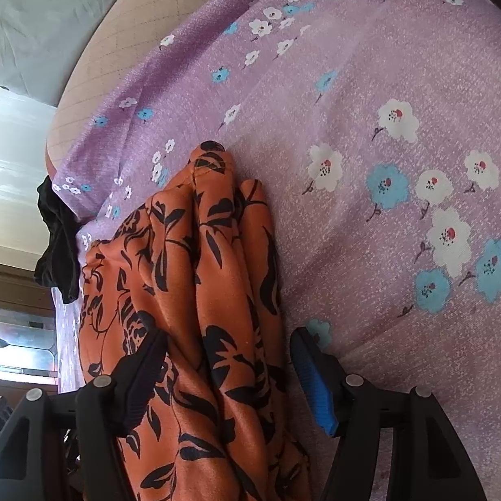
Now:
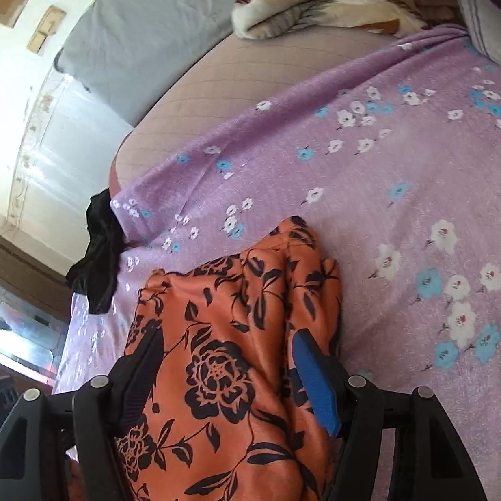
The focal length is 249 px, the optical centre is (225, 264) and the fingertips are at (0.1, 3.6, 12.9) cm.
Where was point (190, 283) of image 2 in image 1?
[111, 249]
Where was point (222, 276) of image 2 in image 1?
[130, 234]
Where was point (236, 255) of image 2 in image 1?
[144, 204]
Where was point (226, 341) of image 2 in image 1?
[139, 310]
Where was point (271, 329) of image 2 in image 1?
[176, 288]
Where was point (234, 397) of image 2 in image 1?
[163, 375]
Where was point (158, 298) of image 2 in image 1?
[97, 273]
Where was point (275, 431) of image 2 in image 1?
[198, 419]
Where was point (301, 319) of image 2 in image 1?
[207, 267]
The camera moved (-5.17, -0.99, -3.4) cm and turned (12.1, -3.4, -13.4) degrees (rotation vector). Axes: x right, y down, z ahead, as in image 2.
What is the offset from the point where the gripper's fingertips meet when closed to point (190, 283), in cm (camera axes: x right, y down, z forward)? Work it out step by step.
Same point in image 1: (111, 249)
Lens distortion: too large to triangulate
Depth by eye ≈ 24.0 cm
Right of the camera = (x - centre x) · depth / focal length = (190 - 225) · 24.0 / 249 = -3.4 cm
Down from the camera = (y - centre y) · depth / focal length = (283 - 264) · 24.0 / 249 = 1.8 cm
From the fingertips = (right, down, depth) - fingertips = (-3.4, 1.8, 24.0) - (0.1, 3.6, 12.9) = (-3.5, -1.8, 11.1) cm
Would the fingertips close on that exact spot? no
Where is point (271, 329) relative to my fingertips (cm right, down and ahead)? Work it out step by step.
Same point in image 1: (176, 288)
Lens distortion: small
Without the rotation = (176, 288) rotated by (-12.1, 3.4, 13.4) degrees = (179, 331)
Parallax in x = 179 - 271 = -92 px
Pixels from centre = 179 - 225 = -46 px
Depth = (focal length · move right - pixels from centre · move ahead) / parallax = (249 · (-5.17) - (-46) · (-3.4)) / (-92) = (-1287.33 - 156.4) / (-92) = -1443.73 / (-92) = 15.7 cm
Right of the camera ≈ 3.0 cm
Down from the camera ≈ 4.3 cm
From the fingertips = (right, down, depth) - fingertips = (3.0, 4.3, 15.7) - (0.1, 3.6, 12.9) = (2.9, 0.7, 2.8) cm
Would the fingertips close on that exact spot? no
